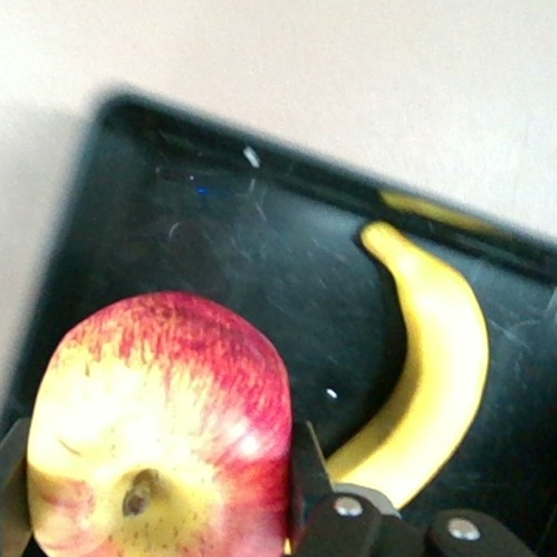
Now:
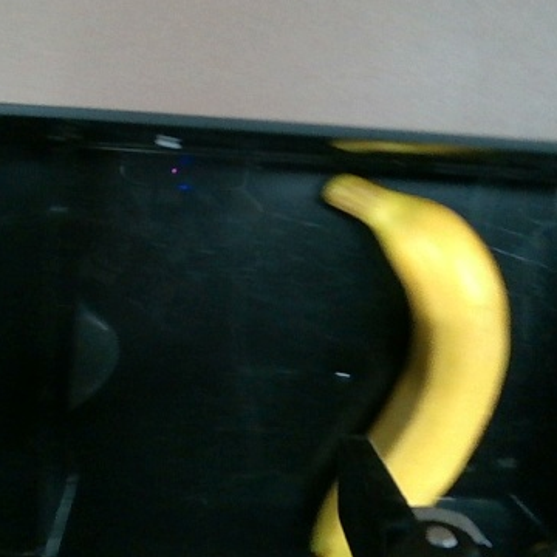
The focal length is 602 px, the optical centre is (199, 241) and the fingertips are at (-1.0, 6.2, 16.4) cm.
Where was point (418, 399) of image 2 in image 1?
[392, 427]
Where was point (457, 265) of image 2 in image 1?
[455, 325]
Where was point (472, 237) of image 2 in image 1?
[474, 306]
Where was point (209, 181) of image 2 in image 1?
[269, 198]
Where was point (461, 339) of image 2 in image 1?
[441, 387]
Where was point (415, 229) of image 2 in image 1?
[428, 285]
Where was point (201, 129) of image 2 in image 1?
[282, 155]
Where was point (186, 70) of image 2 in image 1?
[273, 99]
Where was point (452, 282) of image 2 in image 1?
[447, 338]
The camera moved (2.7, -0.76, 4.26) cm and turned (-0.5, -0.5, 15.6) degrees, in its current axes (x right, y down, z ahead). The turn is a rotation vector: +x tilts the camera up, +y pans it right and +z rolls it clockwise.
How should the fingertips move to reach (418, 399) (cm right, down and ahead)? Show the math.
Match in image 1: (392, 427)
Lens distortion: small
With the camera's turn undone = (392, 427) rotated by (0.5, 0.5, -15.6) degrees = (440, 362)
Shift in y = 362 - 399 = -37 px
Pixels from centre = 362 - 241 = 121 px
Depth = (focal length * move down - pixels from centre * move ahead) / shift = (602 * (-0.76) - 121 * 4.26) / (-37) = (-457.52 - 515.46) / (-37) = -972.98 / (-37) = 26.3 cm
Right of the camera = (x - centre x) * depth / focal length = (418 - 199) * 26.3 / 602 = 9.6 cm
Down from the camera = (y - centre y) * depth / focal length = (399 - 241) * 26.3 / 602 = 6.9 cm
Offset = (right, down, depth) - fingertips = (9.6, 6.9, 26.3) - (-1.0, 6.2, 16.4) = (10.6, 0.7, 9.9) cm
Is that point where the fingertips would close? no
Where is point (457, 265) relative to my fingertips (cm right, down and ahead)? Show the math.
Match in image 1: (455, 325)
Lens distortion: small
With the camera's turn undone = (455, 325) rotated by (0.5, 0.5, -15.6) degrees = (474, 247)
Shift in y = 247 - 265 = -18 px
Pixels from centre = 247 - 241 = 6 px
Depth = (focal length * move down - pixels from centre * move ahead) / shift = (602 * (-0.76) - 6 * 4.26) / (-18) = (-457.52 - 25.56) / (-18) = -483.08 / (-18) = 26.8 cm
Right of the camera = (x - centre x) * depth / focal length = (457 - 199) * 26.8 / 602 = 11.5 cm
Down from the camera = (y - centre y) * depth / focal length = (265 - 241) * 26.8 / 602 = 1.1 cm
Offset = (right, down, depth) - fingertips = (11.5, 1.1, 26.8) - (-1.0, 6.2, 16.4) = (12.5, -5.1, 10.4) cm
Is that point where the fingertips would close? no
